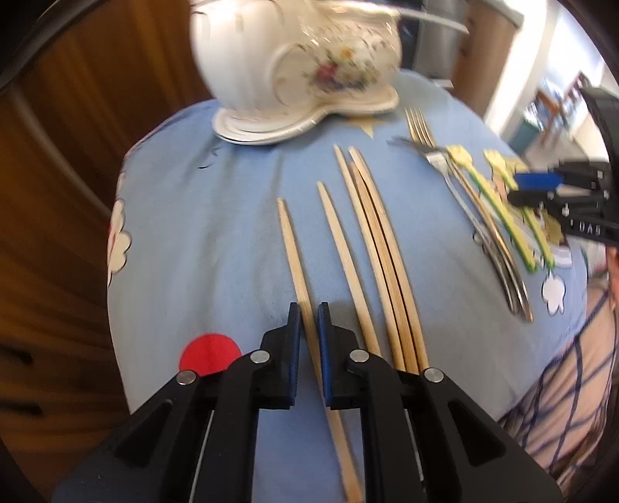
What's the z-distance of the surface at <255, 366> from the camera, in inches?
2.9 in
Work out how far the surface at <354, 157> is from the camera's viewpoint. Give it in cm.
17.3 cm
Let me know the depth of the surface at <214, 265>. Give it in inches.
5.4 in
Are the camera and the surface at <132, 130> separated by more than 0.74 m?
No
